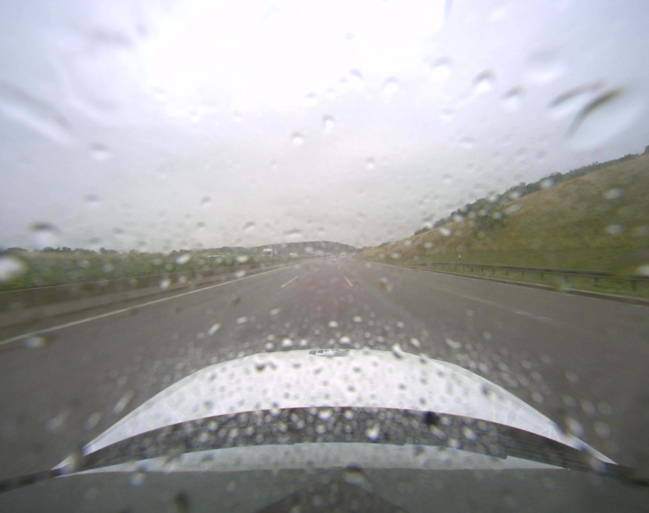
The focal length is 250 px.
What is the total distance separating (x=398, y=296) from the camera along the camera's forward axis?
9.10 m

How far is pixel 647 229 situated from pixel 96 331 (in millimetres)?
22902

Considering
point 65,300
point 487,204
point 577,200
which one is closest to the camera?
point 65,300

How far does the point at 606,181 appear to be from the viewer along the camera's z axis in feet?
65.1

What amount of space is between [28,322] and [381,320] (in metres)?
8.43

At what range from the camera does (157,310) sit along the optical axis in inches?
285

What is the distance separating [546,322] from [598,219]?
17.0 metres

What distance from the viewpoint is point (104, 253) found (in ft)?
130

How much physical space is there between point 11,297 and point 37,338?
2.00m

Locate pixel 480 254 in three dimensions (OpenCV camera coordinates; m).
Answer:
(15.31, -0.23, 24.51)

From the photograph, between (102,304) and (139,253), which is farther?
(139,253)

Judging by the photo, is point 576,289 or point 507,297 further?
point 576,289

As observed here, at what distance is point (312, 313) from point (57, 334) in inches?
215

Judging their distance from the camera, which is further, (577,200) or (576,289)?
(577,200)

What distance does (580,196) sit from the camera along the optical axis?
66.7 ft

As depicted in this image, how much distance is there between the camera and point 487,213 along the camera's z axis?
29.2 m

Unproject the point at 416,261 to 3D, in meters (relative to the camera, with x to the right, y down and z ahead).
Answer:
(14.56, 0.70, 39.77)

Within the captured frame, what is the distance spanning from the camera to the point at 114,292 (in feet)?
28.6

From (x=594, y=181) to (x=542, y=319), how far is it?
1007 inches

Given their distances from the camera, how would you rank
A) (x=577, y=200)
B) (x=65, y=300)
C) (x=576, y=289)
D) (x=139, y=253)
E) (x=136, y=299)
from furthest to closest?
(x=139, y=253) → (x=577, y=200) → (x=576, y=289) → (x=136, y=299) → (x=65, y=300)

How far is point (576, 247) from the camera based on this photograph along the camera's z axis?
1545 centimetres

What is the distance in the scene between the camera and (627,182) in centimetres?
1793

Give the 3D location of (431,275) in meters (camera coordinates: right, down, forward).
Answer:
(7.61, 1.35, 17.81)
